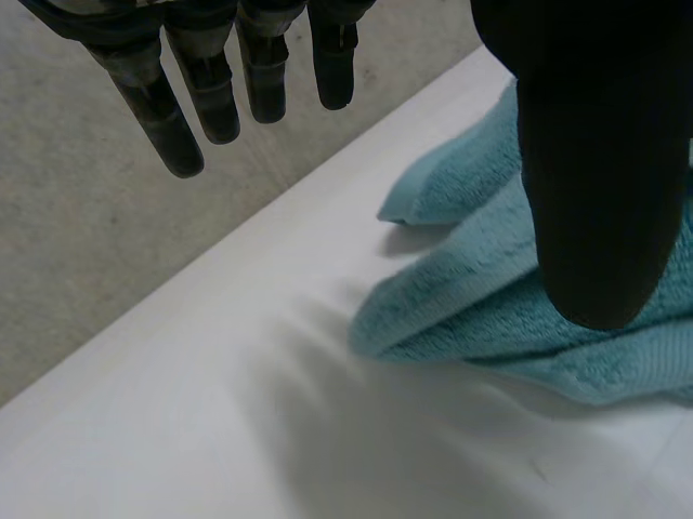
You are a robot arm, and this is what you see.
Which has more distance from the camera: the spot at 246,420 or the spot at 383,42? Of the spot at 383,42 and the spot at 246,420, the one with the larger depth is the spot at 383,42.
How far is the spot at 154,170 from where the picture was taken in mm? The photo places the spot at 154,170 at a depth of 533 mm.
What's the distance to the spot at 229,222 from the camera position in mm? The spot at 229,222 appears at a camera distance of 590 mm.
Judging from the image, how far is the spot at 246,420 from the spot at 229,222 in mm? From the spot at 246,420 to the spot at 229,222 it is 366 mm.
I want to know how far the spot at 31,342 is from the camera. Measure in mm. Seen from the camera, the spot at 31,342 lies at a depth of 499 mm.
